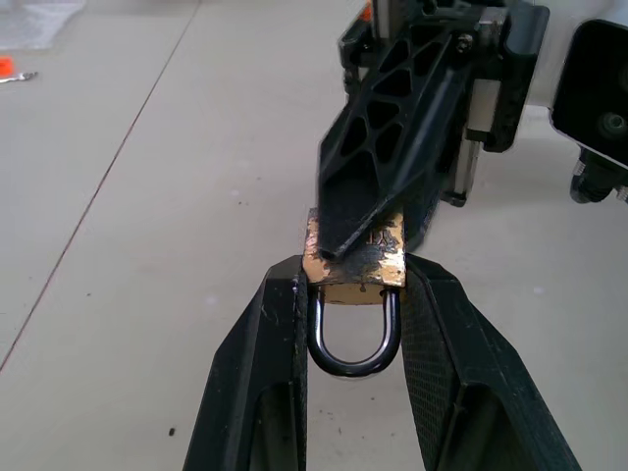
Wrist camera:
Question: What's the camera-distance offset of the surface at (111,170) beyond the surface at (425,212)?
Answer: The surface at (111,170) sits 18.9 cm further back.

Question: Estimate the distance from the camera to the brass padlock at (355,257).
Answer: About 8.8 cm from the camera.

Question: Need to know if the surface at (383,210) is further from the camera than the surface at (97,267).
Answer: no

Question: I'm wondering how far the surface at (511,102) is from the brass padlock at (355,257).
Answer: About 7.1 cm, straight-line.

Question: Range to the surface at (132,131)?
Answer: Approximately 32.6 cm.

